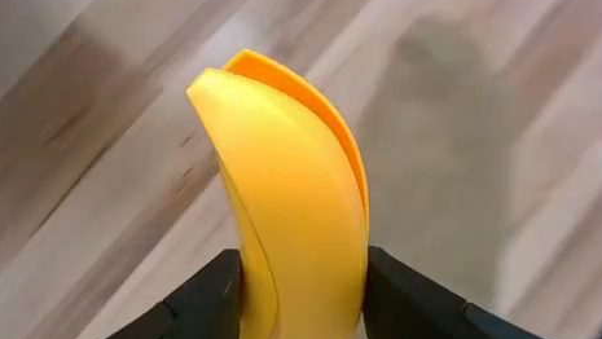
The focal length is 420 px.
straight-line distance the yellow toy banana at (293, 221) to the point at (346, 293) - 0.02 m
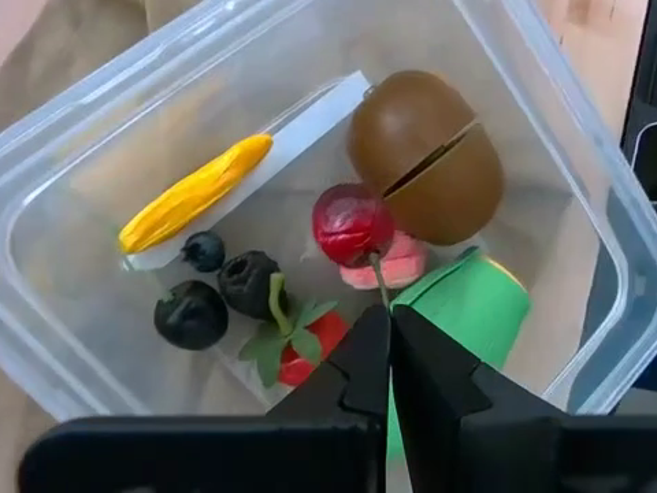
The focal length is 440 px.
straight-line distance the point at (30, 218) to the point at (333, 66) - 0.13 m
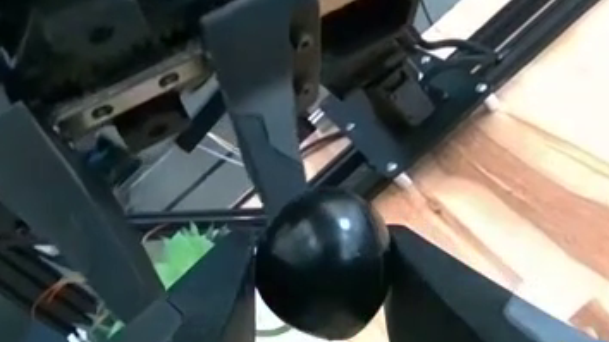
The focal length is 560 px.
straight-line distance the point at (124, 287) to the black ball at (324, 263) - 0.06 m
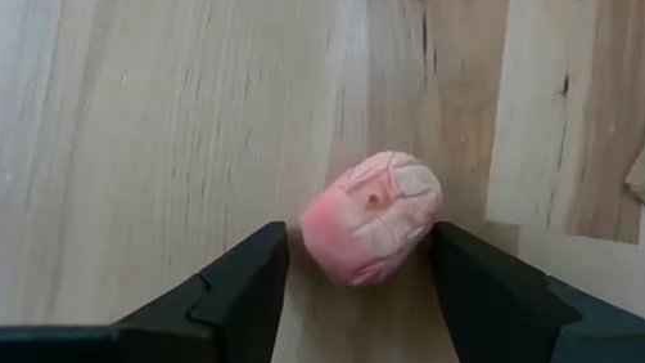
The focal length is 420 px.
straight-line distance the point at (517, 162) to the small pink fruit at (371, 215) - 0.05 m
